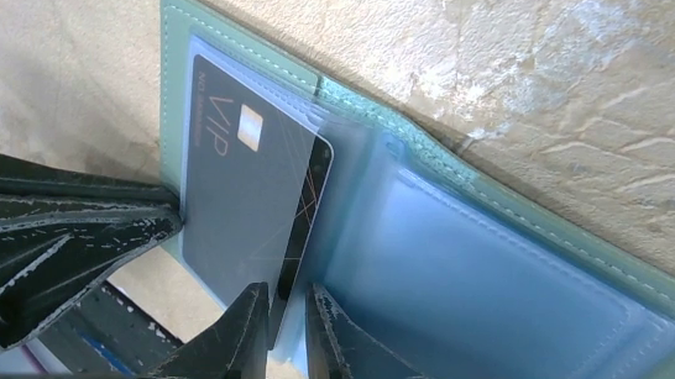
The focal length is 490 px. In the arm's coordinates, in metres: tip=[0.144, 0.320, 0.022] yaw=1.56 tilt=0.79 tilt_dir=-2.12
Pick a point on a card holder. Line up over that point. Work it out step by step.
Card holder: at (481, 287)
Where the gripper would land: (289, 290)
Error right in the picture ~ 0.056 m
Error up in the picture ~ 0.026 m
Picture right, in the arm's axes = (cos(yaw), sin(yaw)) = (cos(1.56), sin(1.56)) = (0.011, 1.000)
Picture up, in the arm's axes = (-sin(yaw), cos(yaw)) = (-1.000, 0.011)
Move = error right * picture right + error up * picture up = 0.056 * (0.011, 1.000) + 0.026 * (-1.000, 0.011) = (-0.025, 0.056) m
Target = tip + move = (0.144, 0.320) + (-0.025, 0.056) = (0.119, 0.376) m
Length of the move = sqrt((-0.025)**2 + 0.056**2) = 0.061 m
Already lined up (within 0.02 m)? 0.061 >= 0.02, so no
